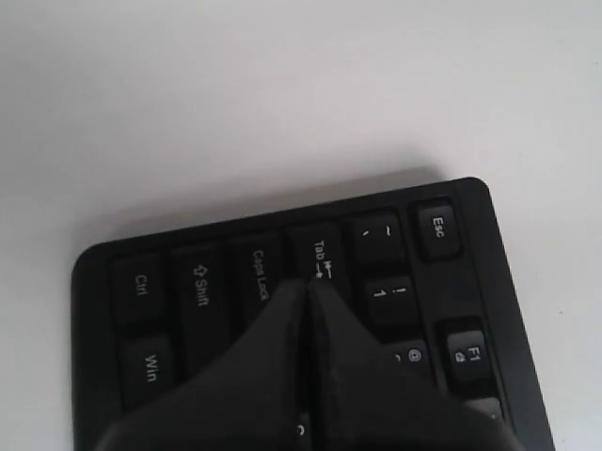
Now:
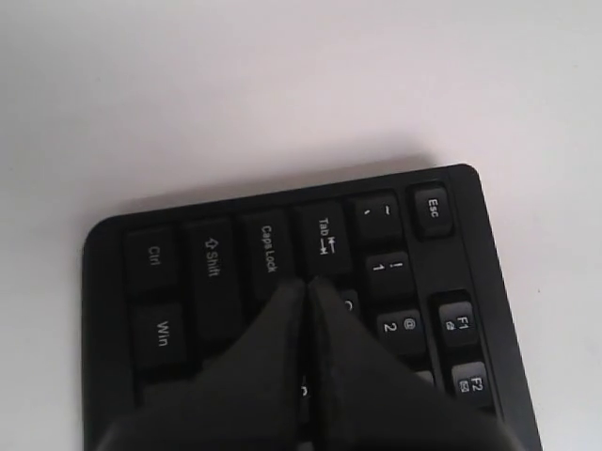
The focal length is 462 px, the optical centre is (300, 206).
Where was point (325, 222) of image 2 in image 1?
[321, 245]
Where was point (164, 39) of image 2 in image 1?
[153, 55]
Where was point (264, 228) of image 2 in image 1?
[256, 253]
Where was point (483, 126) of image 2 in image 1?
[494, 133]
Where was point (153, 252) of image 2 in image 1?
[140, 281]
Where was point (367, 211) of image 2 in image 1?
[365, 233]
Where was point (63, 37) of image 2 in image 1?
[51, 57]
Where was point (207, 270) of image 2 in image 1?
[196, 299]
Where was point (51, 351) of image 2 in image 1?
[42, 384]
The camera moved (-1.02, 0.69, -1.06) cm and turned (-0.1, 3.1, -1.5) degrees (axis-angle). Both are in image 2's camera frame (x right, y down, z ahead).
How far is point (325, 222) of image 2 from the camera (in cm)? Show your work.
Match in image 1: (321, 245)
Lens distortion: small
Without the rotation = (321, 245) rotated by (0.1, -3.1, 1.5) degrees = (295, 244)
Parallax in x = 295 − 325 = -30 px
Pixels from centre = 295 − 300 = -5 px
Depth = (focal length × move right − pixels from centre × move ahead) ÷ parallax = (462 × (-1.02) − (-5) × (-1.06)) ÷ (-30) = (-471.24 − 5.3) ÷ (-30) = -476.54 ÷ (-30) = 15.9 cm
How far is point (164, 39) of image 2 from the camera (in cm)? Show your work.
Match in image 1: (153, 55)
Lens distortion: small
Without the rotation = (153, 55) rotated by (0.1, -3.1, 1.5) degrees = (129, 47)
Parallax in x = 129 − 164 = -35 px
Pixels from centre = 129 − 300 = -171 px
Depth = (focal length × move right − pixels from centre × move ahead) ÷ parallax = (462 × (-1.02) − (-171) × (-1.06)) ÷ (-35) = (-471.24 − 181.26) ÷ (-35) = -652.5 ÷ (-35) = 18.6 cm
